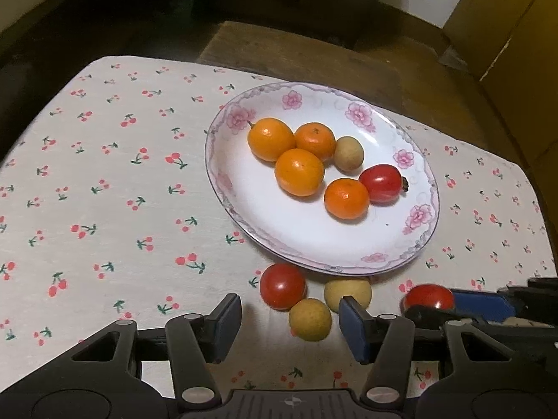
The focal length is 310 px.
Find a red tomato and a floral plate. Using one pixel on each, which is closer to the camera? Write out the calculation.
Red tomato: at (282, 284), depth ≈ 18.1 cm
Floral plate: at (294, 228), depth ≈ 22.0 cm
Compare the depths: 18.1 < 22.0
Closer to the camera: red tomato
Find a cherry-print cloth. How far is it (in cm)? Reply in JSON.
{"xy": [101, 220], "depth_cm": 19.0}
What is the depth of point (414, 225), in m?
0.227
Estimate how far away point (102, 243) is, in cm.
18.3
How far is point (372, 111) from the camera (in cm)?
27.5
